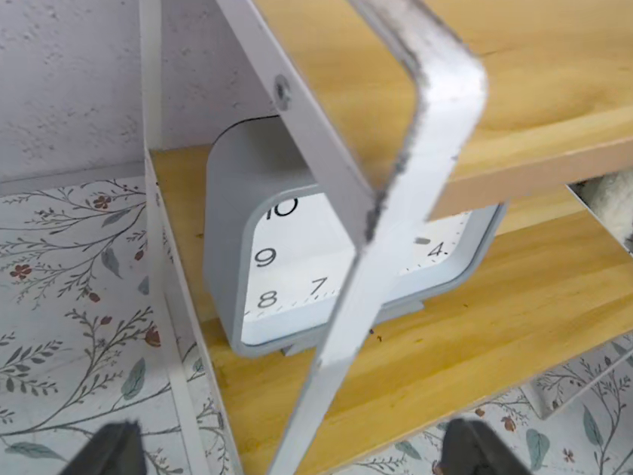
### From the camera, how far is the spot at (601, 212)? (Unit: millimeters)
585 millimeters.

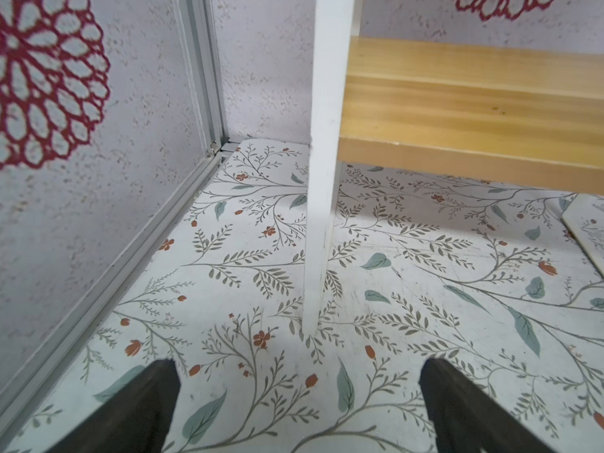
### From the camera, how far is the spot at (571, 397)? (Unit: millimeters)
193 millimeters.

